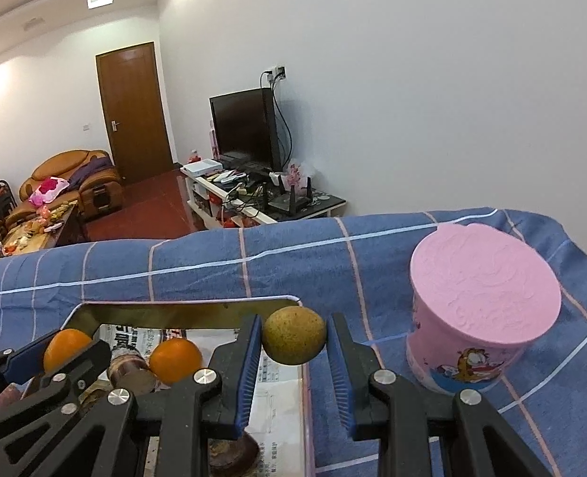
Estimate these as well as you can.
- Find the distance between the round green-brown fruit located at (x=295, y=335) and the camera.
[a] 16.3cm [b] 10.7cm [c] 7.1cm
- [b]
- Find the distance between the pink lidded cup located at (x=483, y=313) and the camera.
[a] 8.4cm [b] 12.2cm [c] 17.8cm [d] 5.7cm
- [b]
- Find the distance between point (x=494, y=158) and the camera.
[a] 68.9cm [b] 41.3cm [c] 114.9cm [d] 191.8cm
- [a]
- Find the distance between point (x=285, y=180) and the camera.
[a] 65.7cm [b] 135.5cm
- [b]
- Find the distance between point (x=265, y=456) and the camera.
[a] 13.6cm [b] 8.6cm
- [a]
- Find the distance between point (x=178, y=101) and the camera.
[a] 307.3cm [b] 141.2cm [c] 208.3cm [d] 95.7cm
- [a]
